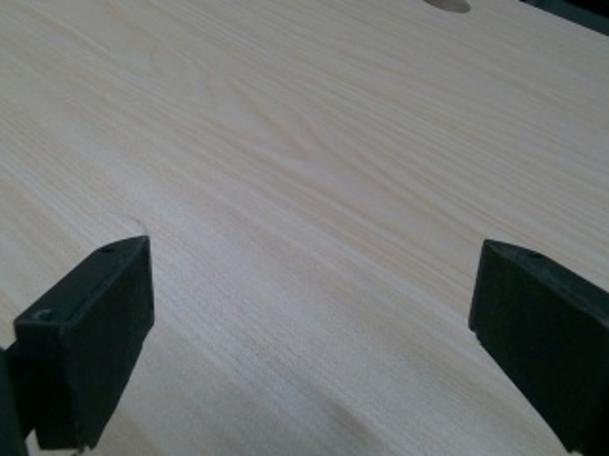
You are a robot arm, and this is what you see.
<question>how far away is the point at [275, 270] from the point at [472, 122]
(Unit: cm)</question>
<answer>About 17.0 cm, straight-line.</answer>
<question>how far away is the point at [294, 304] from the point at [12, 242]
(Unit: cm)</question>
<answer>About 10.4 cm, straight-line.</answer>
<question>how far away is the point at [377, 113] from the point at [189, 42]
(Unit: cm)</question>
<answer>About 12.1 cm, straight-line.</answer>
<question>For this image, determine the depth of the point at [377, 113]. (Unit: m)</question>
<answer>That's 0.241 m.</answer>
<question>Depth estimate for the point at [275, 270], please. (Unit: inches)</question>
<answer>Depth: 6.2 in.</answer>
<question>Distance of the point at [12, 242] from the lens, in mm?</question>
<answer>It's 139 mm away.</answer>
